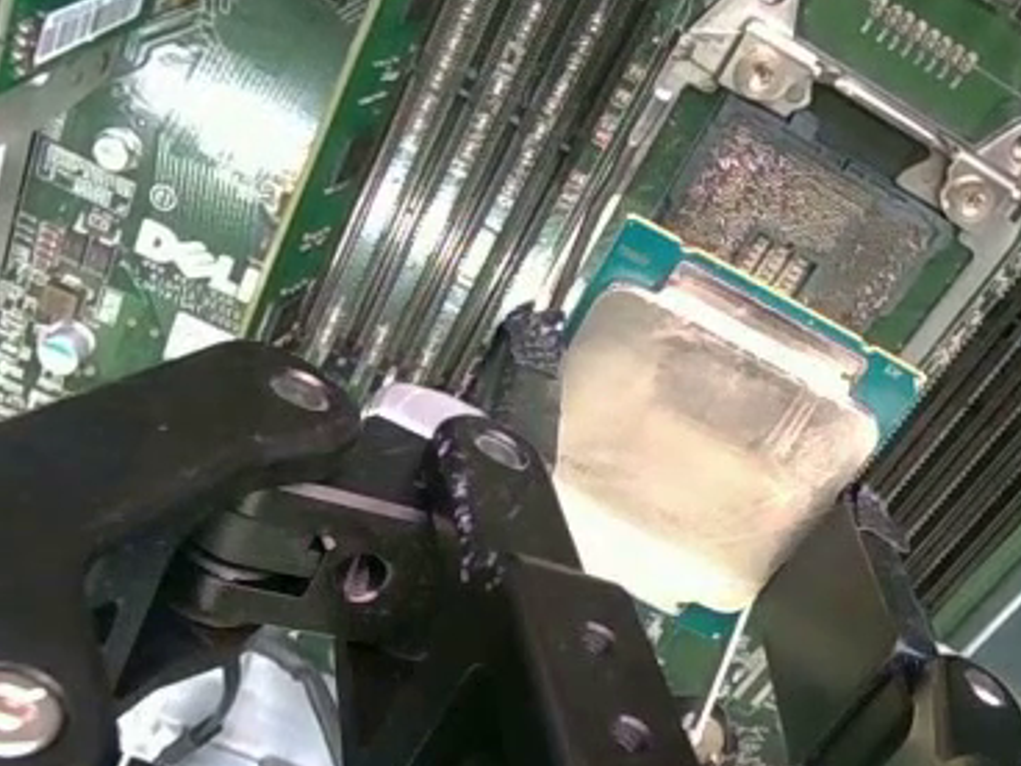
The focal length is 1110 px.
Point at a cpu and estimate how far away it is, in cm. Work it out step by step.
Location: (725, 420)
Edge pixels: (561, 359), (820, 509)
Size in pixels = √((820 - 561)² + (509 - 359)²) = 299 px
True size ≈ 4.1 cm
Distance = focal length · true size / size in pixels = 1110 · 4.1 / 299 = 15.2 cm
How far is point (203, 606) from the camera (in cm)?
10.0
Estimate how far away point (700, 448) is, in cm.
14.2
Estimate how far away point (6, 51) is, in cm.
13.1
